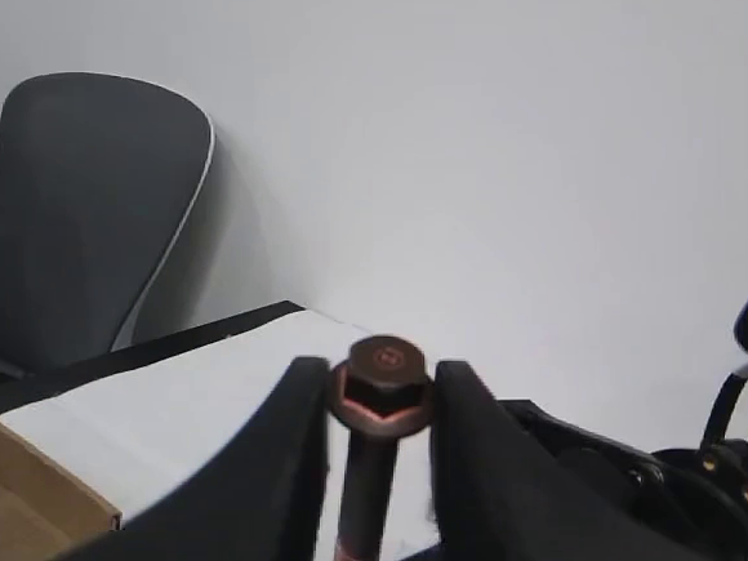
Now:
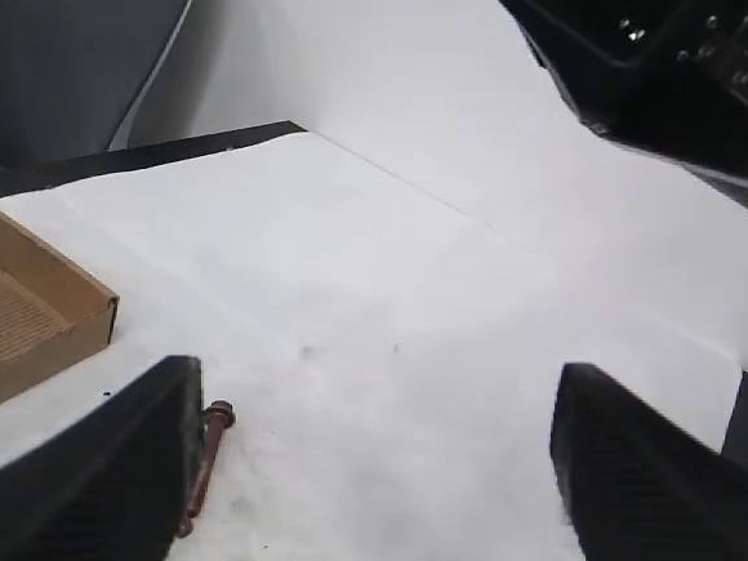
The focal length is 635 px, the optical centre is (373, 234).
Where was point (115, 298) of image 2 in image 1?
[117, 515]
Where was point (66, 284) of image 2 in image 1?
[69, 501]
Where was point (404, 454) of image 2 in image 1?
out of view
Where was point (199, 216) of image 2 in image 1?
[199, 410]
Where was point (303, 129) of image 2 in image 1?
[301, 308]
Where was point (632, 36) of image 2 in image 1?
moved
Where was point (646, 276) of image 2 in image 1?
[648, 433]
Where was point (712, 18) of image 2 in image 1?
moved
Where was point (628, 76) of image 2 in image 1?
moved
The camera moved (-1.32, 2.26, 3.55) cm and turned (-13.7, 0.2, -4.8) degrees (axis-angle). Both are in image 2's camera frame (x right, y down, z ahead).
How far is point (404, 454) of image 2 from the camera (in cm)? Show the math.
Same point in image 1: out of view, so can't triangulate
Depth ≈ 42.7 cm
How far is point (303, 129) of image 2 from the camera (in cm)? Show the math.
Same point in image 1: (301, 308)
Lens distortion: small
Corrected for the turn = (301, 308) rotated by (13.7, -0.2, 4.8) degrees = (299, 149)
Shift in y = 149 - 129 = 20 px
Pixels from centre = 149 - 234 = -85 px
Depth = (focal length * move down - pixels from centre * move ahead) / shift = (635 * 2.26 - (-85) * 3.55) / 20 = (1435.1 - (-301.75)) / 20 = 1736.85 / 20 = 86.8 cm
